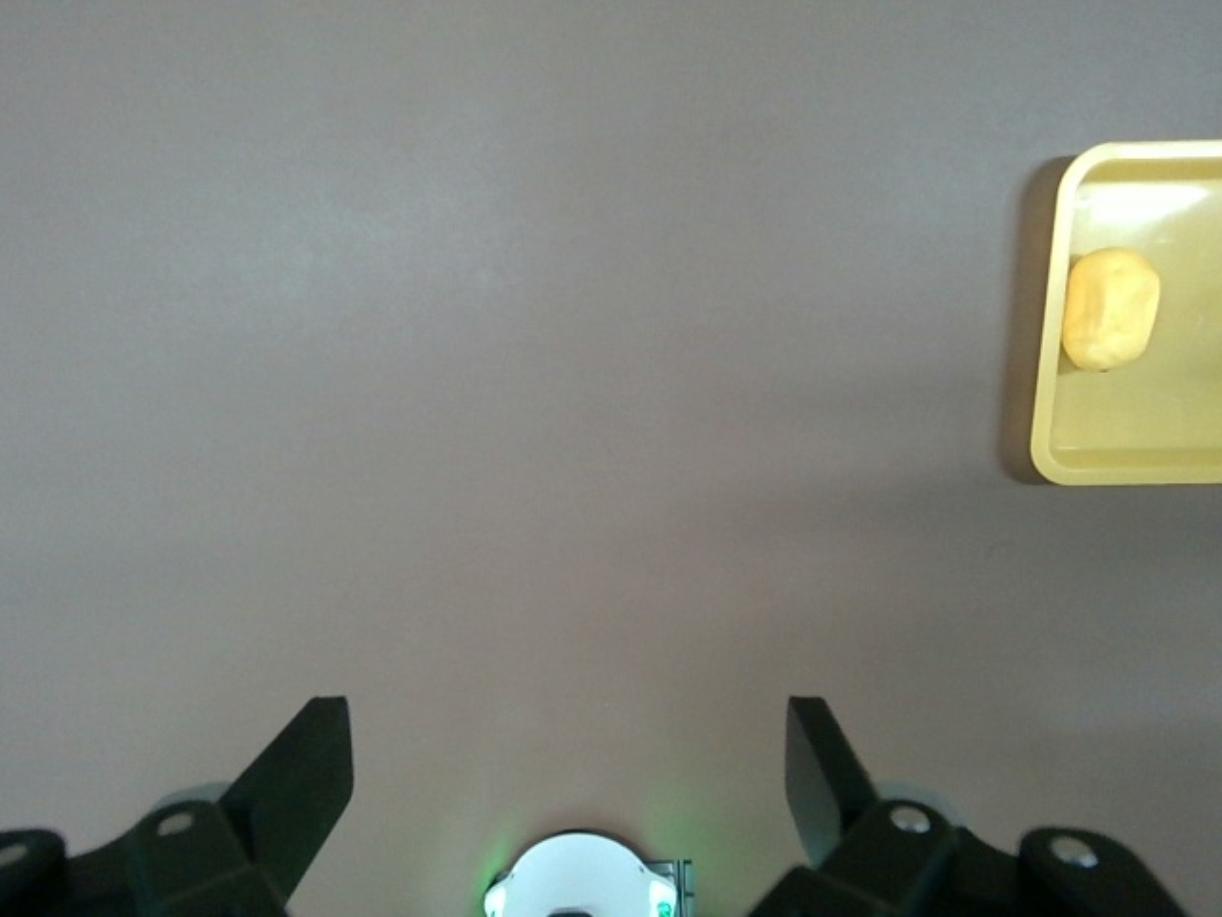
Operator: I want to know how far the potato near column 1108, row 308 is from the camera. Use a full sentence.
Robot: The range from the camera to the potato near column 1108, row 308 is 56.3 cm.
